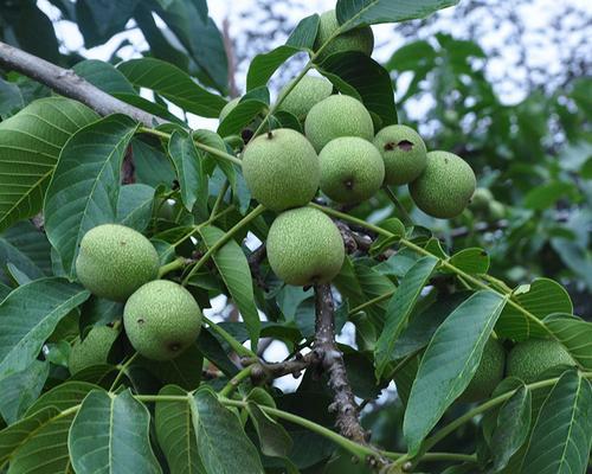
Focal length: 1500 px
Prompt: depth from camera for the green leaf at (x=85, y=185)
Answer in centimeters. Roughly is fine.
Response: Approximately 93 cm

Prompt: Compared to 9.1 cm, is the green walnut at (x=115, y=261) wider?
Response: No

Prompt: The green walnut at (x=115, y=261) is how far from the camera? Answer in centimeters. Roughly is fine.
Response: Approximately 89 cm

